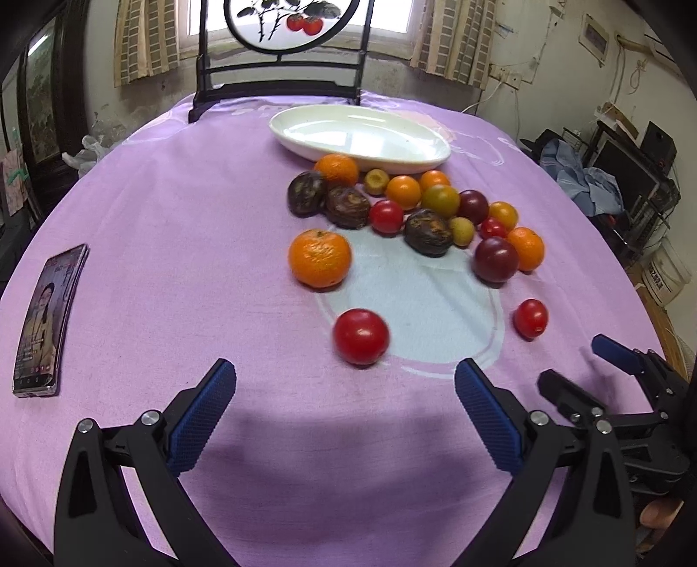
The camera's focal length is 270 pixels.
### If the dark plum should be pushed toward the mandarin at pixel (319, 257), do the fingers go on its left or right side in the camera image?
right

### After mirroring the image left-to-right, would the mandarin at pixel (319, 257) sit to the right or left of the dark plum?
right

